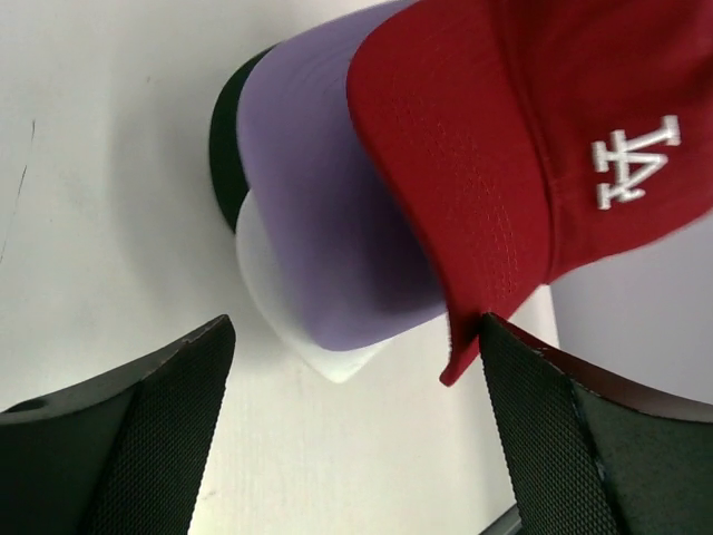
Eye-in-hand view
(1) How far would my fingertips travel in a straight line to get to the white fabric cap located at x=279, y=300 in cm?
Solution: Estimated at 6.3 centimeters.
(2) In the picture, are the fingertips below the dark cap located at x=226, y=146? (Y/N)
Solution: Y.
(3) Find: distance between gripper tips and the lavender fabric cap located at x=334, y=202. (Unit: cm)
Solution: 5.4 centimeters.
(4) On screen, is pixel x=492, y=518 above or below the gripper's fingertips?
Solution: In the image, pixel x=492, y=518 is below the gripper's fingertips.
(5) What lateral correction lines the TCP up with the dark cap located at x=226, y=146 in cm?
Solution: 8.6 centimeters to the left or so.
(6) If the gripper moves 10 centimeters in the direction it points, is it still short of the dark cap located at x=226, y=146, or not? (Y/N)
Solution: Y.
